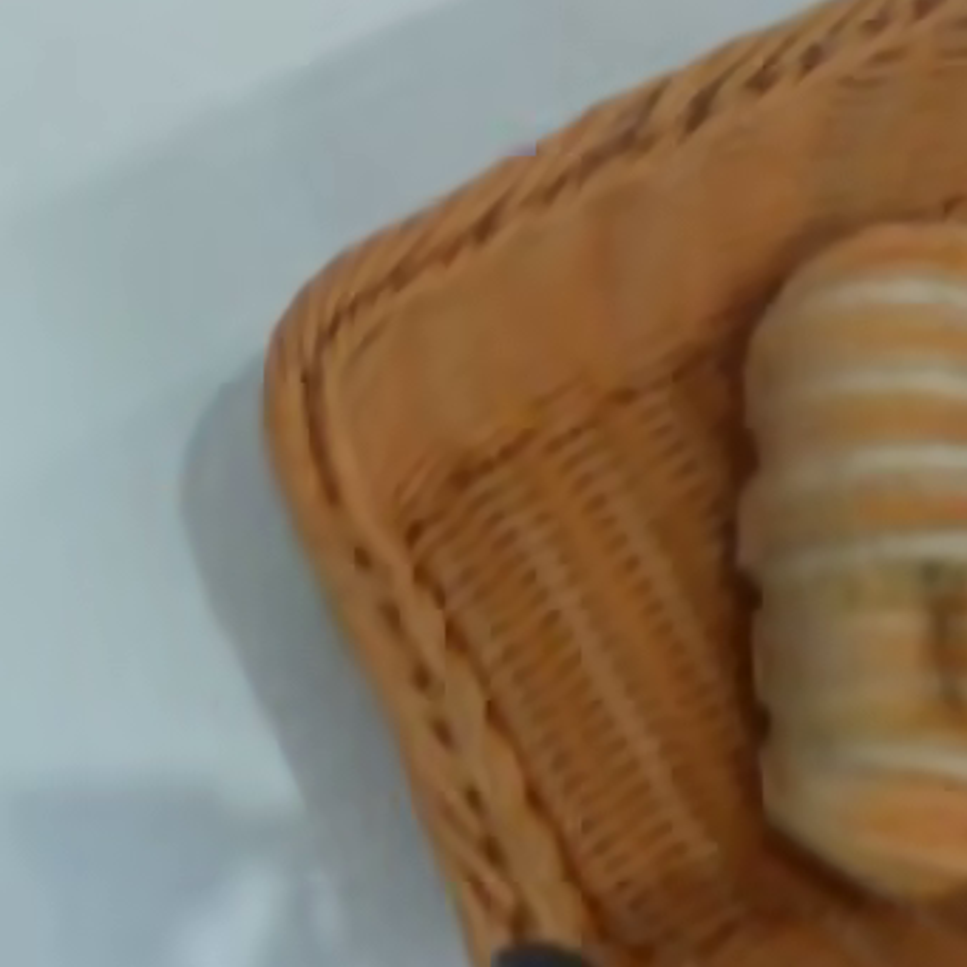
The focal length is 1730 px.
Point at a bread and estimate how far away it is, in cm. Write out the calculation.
Position in the image: (897, 560)
Endpoints: (896, 897), (902, 225)
Apparent size = √((902 - 896)² + (897 - 225)²) = 672 px
True size ≈ 14.3 cm
Distance = focal length · true size / apparent size = 1730 · 14.3 / 672 = 36.8 cm
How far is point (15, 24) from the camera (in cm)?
40.9
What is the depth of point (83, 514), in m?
0.398
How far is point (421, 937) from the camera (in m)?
0.396
